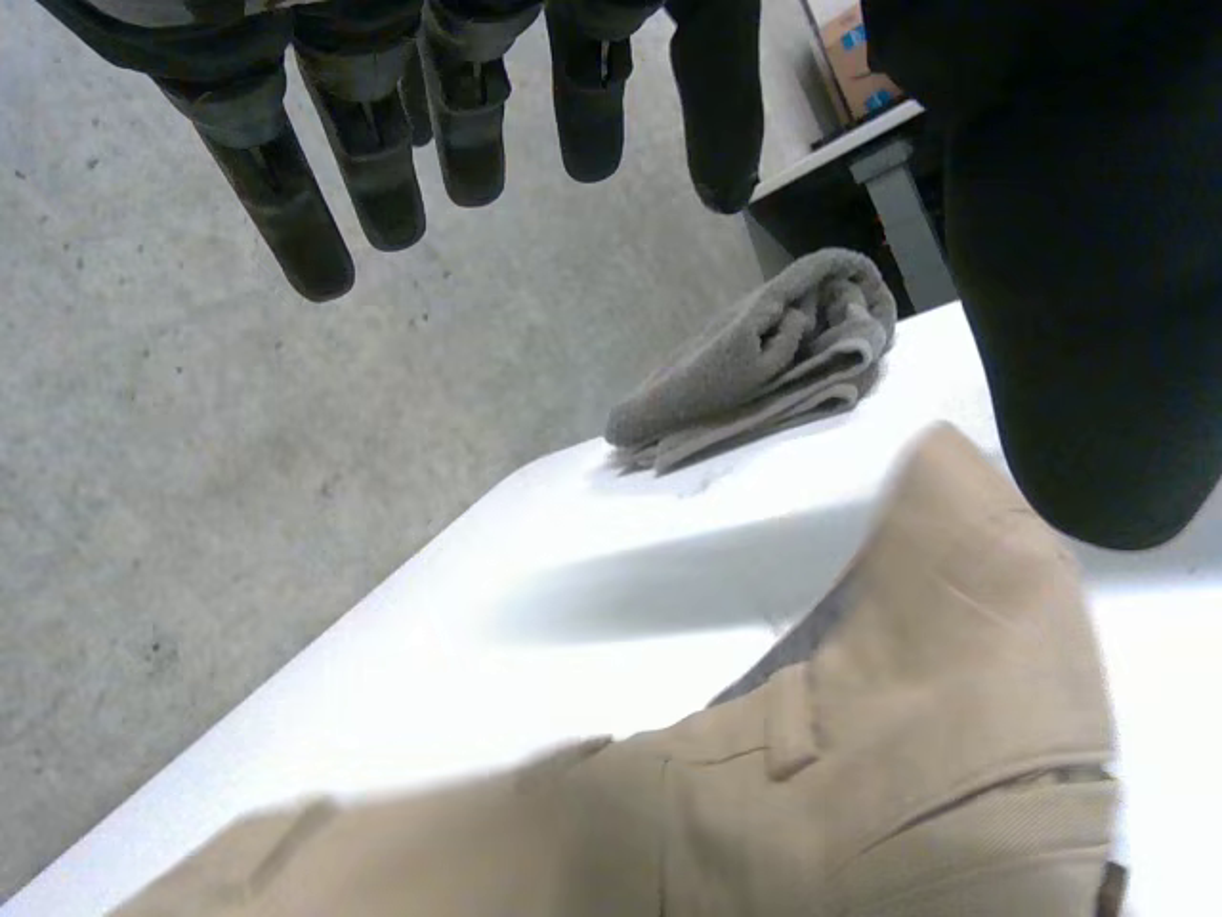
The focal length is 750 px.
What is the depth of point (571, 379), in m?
1.05
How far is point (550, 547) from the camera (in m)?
0.55
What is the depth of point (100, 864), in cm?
45.4
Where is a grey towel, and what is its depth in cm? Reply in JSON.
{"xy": [787, 358], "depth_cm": 52.2}
